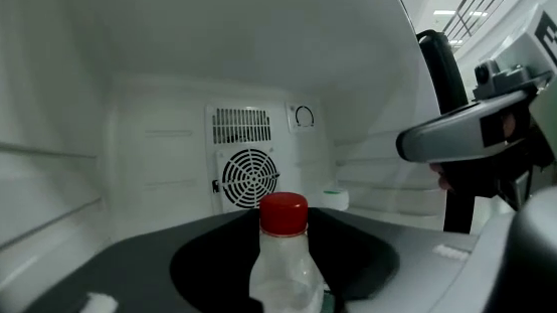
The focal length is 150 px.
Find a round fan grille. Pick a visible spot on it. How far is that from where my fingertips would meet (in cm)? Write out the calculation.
Where the fingertips would meet: pixel (294, 205), depth: about 11.0 cm
Round fan grille: pixel (250, 175), depth: about 19.6 cm
Ahead = object depth - fingertip depth = 19.6 - 11.0 = 8.6 cm
Right of the fingertips: about -5.2 cm
Down from the fingertips: about 0.0 cm
Total distance = sqrt(ahead^2 + right^2 + down^2) = sqrt(8.6^2 + (-5.2)^2 + 0.0^2) = 10.0 cm
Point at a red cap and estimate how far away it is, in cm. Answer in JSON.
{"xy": [284, 211], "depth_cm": 9.0}
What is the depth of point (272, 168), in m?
0.223
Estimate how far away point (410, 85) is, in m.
0.181
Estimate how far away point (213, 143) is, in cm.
18.6
